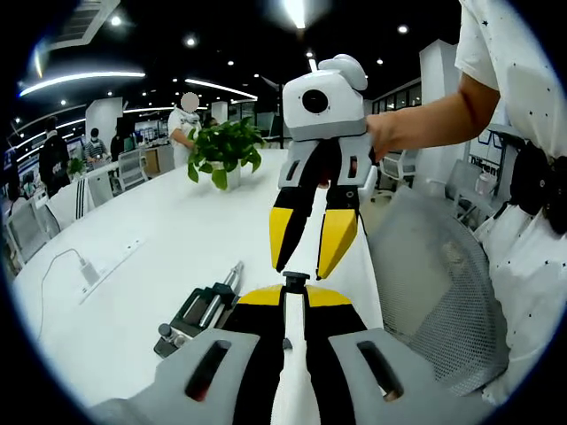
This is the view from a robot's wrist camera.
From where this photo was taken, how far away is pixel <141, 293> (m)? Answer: Looks like 0.247 m.
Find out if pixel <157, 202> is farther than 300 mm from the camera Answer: Yes.
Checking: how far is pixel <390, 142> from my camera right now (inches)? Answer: The camera is 8.1 in from pixel <390, 142>.
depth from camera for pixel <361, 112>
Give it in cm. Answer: It's roughly 14.0 cm from the lens.
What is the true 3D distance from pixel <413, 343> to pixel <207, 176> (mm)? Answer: Roughly 1075 mm in a straight line.
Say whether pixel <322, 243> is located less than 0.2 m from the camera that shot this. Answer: Yes.
